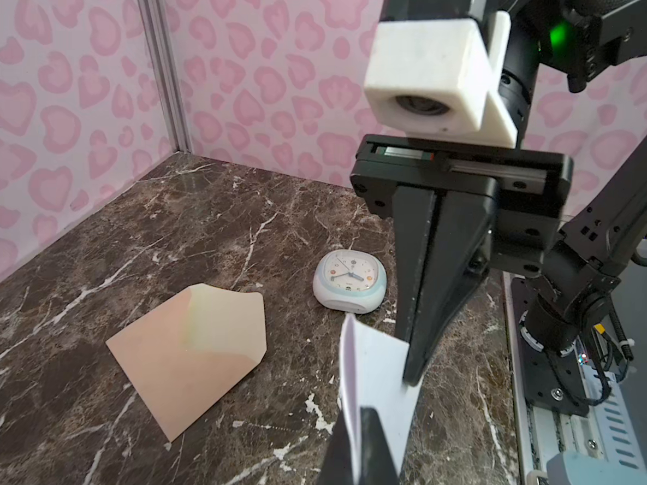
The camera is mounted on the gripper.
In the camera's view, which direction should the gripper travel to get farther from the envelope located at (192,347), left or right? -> right
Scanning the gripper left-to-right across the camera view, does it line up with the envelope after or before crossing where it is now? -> before
